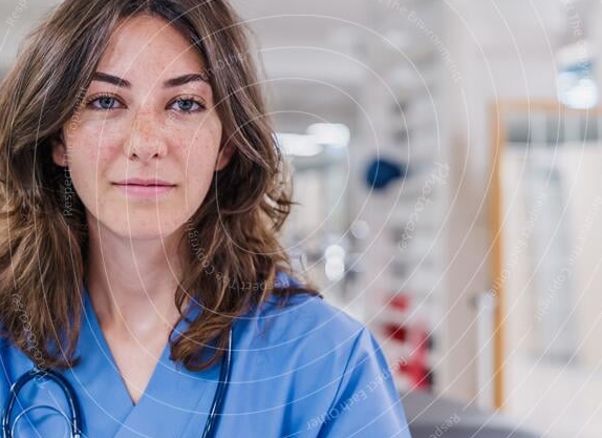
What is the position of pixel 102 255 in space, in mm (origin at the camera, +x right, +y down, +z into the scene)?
(-187, 35, 665)

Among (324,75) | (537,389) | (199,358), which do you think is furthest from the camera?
(537,389)

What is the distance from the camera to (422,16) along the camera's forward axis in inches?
41.5

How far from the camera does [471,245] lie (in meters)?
1.32

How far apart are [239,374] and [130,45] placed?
0.30m

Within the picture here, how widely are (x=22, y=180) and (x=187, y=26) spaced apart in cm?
21

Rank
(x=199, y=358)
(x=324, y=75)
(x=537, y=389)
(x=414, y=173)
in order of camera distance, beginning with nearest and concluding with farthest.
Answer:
(x=199, y=358)
(x=324, y=75)
(x=414, y=173)
(x=537, y=389)

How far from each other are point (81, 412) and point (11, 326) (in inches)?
4.0

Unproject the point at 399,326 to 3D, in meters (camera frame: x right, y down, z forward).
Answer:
(0.21, 0.23, 1.54)

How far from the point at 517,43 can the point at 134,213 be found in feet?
2.24

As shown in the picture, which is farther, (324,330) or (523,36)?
(523,36)

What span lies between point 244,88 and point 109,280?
0.22 meters

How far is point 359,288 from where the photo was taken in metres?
0.97

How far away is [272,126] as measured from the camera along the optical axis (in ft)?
2.23

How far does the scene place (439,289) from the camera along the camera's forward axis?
1.38 meters

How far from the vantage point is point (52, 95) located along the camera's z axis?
1.92ft

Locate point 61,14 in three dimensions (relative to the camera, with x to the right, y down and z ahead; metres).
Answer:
(-0.21, -0.18, 0.61)

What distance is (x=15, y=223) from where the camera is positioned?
2.16ft

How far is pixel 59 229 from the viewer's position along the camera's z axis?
2.14 feet

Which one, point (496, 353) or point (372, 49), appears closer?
point (372, 49)

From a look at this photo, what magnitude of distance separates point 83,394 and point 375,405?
0.85 feet

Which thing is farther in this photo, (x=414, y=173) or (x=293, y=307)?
(x=414, y=173)

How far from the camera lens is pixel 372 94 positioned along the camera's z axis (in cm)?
102
